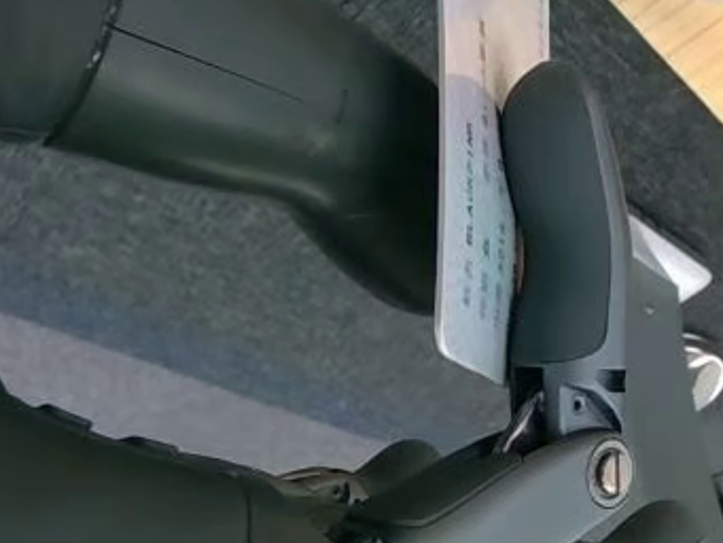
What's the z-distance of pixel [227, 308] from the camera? 4.7 ft
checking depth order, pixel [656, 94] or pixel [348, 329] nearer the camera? pixel [656, 94]
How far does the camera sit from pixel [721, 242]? 4.6 ft
